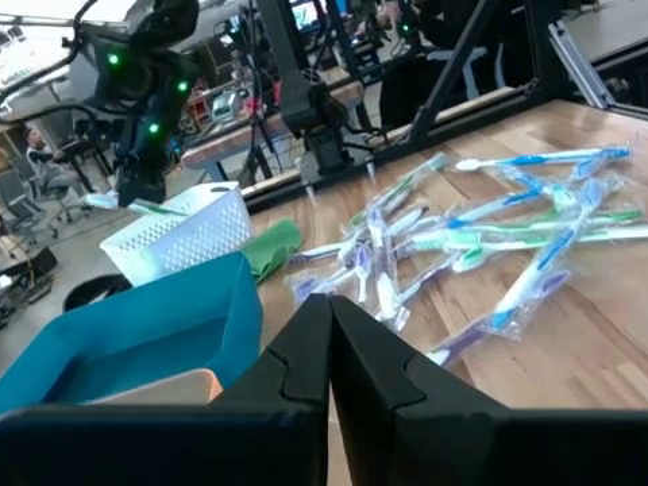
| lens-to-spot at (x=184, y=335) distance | 0.486 m |
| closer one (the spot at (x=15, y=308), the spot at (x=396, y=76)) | the spot at (x=396, y=76) |
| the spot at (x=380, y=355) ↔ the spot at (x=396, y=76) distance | 2.347 m |
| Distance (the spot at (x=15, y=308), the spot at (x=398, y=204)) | 4.366 m |
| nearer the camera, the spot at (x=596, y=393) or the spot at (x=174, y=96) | the spot at (x=596, y=393) |
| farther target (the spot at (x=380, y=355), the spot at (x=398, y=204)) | the spot at (x=398, y=204) |
